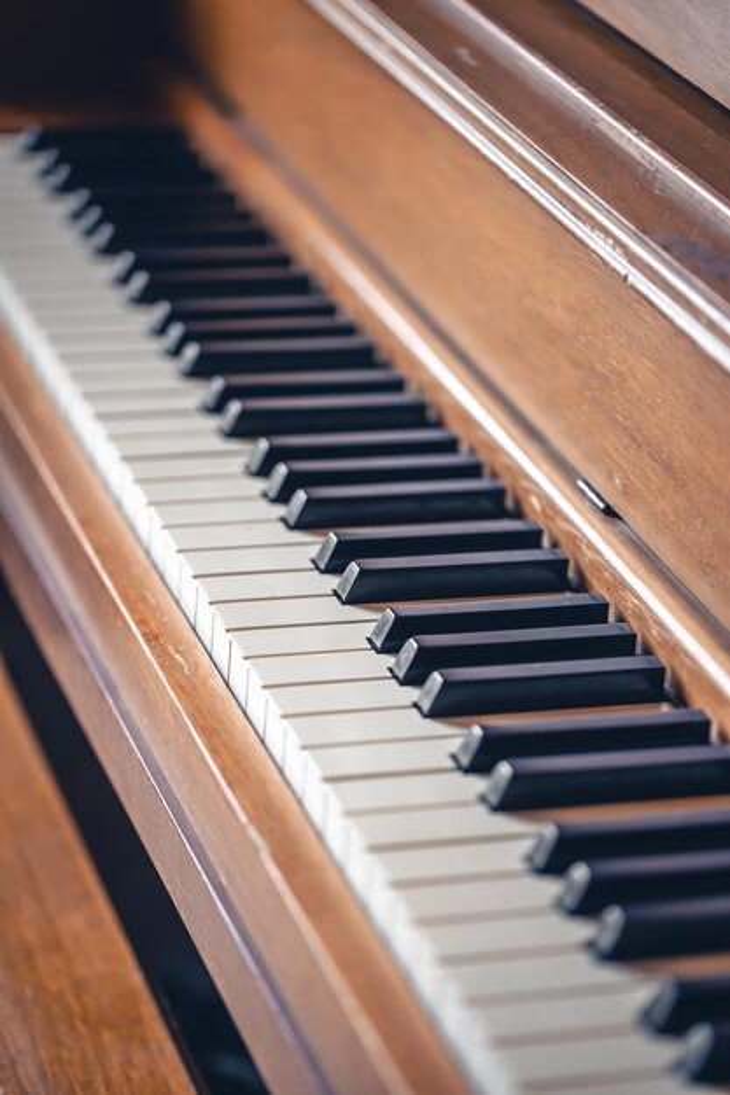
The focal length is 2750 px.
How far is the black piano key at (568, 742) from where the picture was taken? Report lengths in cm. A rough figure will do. Maybe 93 cm.
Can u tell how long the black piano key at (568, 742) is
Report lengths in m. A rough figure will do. Estimated 0.08 m.
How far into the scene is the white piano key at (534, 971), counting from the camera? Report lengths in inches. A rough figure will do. Roughly 33 in from the viewpoint.
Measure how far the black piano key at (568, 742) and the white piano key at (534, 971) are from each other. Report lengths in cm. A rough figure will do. approx 12 cm
